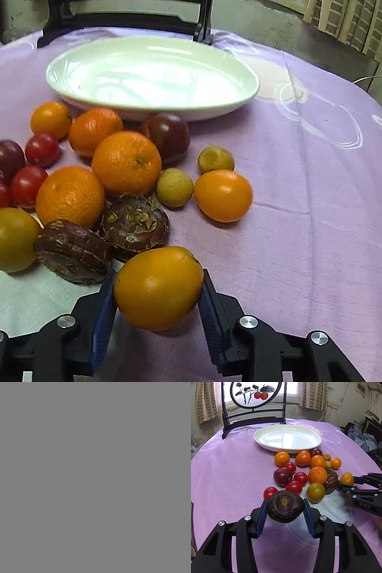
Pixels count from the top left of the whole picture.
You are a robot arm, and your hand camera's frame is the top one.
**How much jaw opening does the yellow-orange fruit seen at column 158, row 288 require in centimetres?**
Roughly 4.1 cm.

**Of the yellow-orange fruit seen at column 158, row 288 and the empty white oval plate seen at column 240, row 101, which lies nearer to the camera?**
The yellow-orange fruit.

